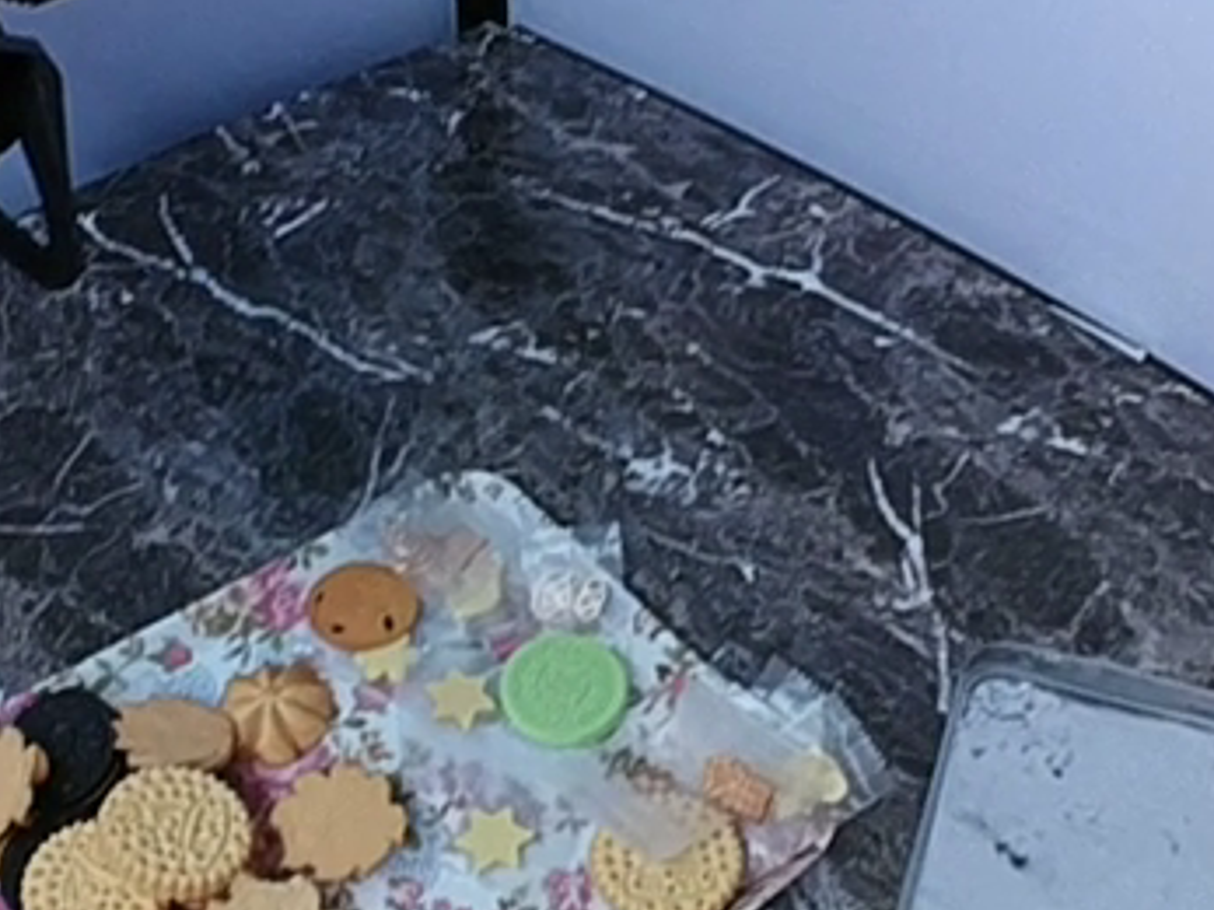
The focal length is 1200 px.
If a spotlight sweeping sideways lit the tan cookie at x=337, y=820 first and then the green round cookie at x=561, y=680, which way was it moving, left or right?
right
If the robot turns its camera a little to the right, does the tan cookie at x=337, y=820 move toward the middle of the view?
no
